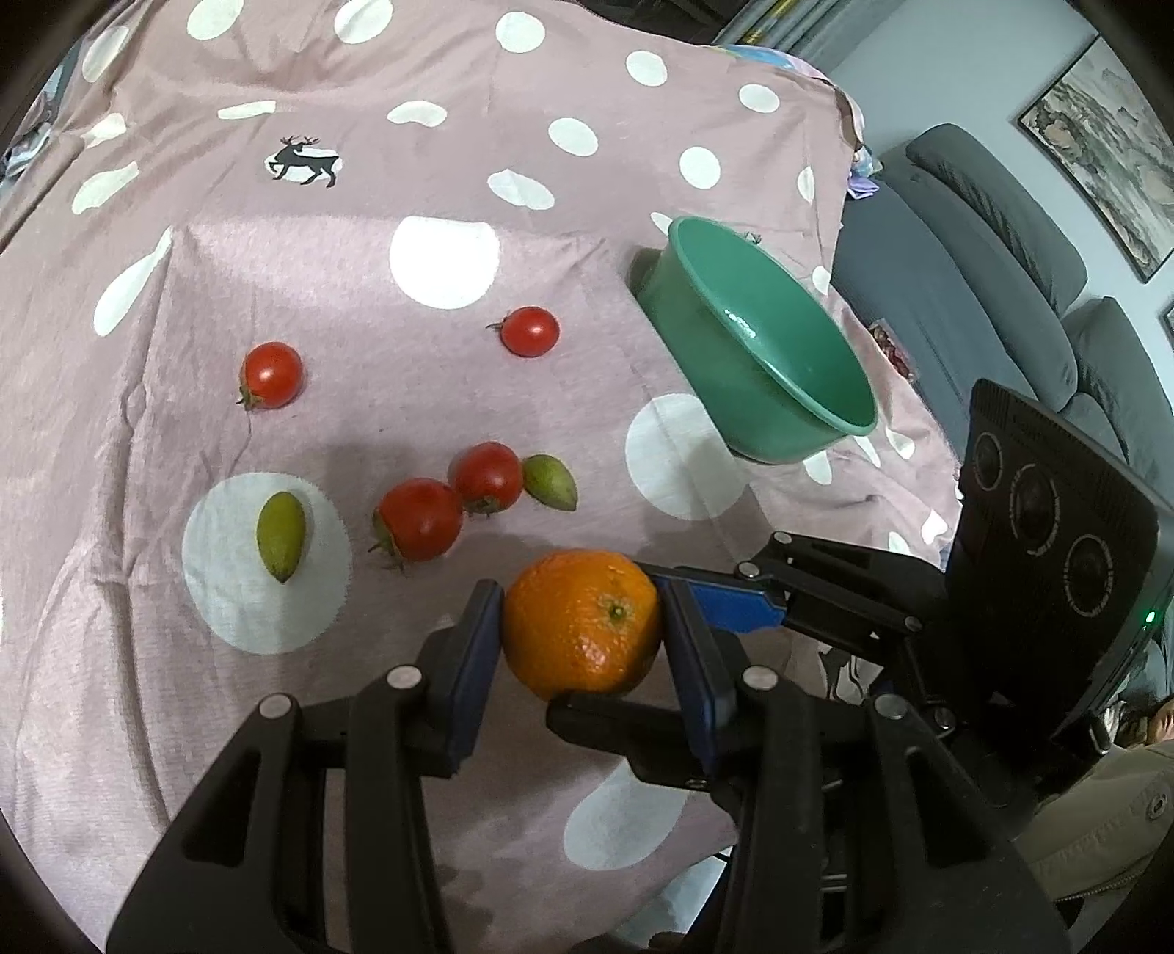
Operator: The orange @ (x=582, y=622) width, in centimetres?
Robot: 4.0 centimetres
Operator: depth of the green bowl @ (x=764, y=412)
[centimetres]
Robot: 24.5 centimetres
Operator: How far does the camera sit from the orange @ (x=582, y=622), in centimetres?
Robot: 9.9 centimetres
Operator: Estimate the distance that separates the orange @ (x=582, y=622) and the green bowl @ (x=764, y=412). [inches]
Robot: 7.6 inches
